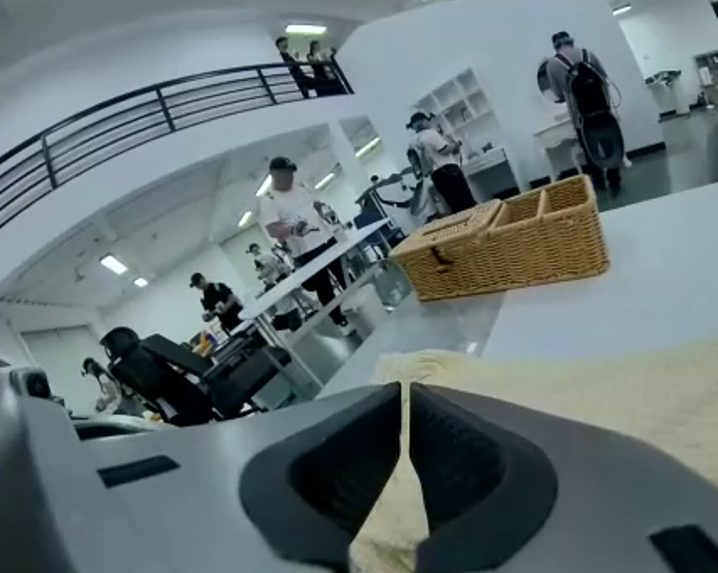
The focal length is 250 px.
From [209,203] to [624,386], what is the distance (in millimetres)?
5182

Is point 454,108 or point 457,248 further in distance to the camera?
point 454,108

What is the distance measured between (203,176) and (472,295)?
403.0 centimetres

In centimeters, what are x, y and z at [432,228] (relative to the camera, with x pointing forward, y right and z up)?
(42.1, 12.6, 10.2)

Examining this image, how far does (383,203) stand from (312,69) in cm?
302.9

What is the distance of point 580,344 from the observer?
17.5 cm

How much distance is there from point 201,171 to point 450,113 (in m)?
3.525

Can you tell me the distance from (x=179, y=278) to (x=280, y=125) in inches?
203.79

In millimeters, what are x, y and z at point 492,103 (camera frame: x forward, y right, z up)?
(2491, 1659, 2380)

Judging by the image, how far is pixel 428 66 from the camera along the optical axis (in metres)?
2.724

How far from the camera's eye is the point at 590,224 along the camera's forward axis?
0.195 m

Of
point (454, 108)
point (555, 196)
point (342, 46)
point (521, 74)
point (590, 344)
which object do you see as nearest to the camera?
point (590, 344)

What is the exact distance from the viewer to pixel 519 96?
2.231 meters

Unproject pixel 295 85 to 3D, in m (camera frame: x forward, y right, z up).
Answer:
(3.447, -1.167, 3.219)

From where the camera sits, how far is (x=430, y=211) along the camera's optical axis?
3.568 metres

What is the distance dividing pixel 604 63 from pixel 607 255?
11.817ft

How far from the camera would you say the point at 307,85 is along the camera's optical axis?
359.2 centimetres

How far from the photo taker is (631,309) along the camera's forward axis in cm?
15.6

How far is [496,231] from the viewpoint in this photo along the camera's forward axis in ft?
0.894

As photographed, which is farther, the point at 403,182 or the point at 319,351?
the point at 403,182

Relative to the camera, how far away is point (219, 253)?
22.421ft

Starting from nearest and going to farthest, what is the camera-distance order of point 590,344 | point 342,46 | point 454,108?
1. point 590,344
2. point 454,108
3. point 342,46
